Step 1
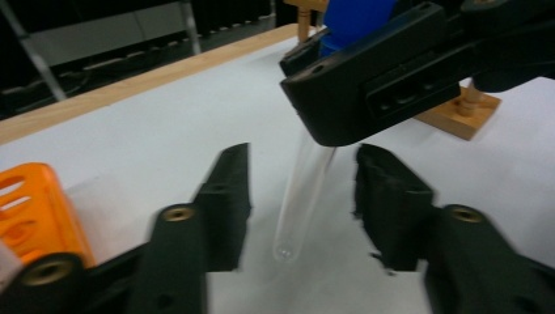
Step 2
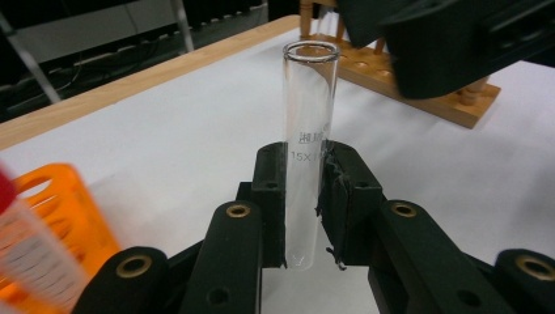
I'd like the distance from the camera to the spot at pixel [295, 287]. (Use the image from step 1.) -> The distance between the lens and the spot at pixel [295, 287] is 16.5 centimetres.
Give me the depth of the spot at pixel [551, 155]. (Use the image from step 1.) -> The spot at pixel [551, 155] lies at roughly 24.2 centimetres from the camera.
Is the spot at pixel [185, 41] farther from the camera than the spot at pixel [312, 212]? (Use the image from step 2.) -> Yes
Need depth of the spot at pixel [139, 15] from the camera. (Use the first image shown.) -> The distance from the camera to the spot at pixel [139, 15] is 146.2 centimetres.
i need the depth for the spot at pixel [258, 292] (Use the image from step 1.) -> The camera's distance to the spot at pixel [258, 292] comes out to 16.3 centimetres.
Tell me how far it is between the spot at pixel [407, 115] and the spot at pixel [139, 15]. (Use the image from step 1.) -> Taking depth into account, the spot at pixel [407, 115] and the spot at pixel [139, 15] are 173.7 centimetres apart.
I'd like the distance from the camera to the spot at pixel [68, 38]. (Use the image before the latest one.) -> The spot at pixel [68, 38] is at a depth of 131.0 centimetres.
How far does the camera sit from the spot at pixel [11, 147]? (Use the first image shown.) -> The spot at pixel [11, 147] is at a depth of 26.8 centimetres.
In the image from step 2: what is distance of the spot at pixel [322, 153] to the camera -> The camera is separated from the spot at pixel [322, 153] by 8.3 centimetres.
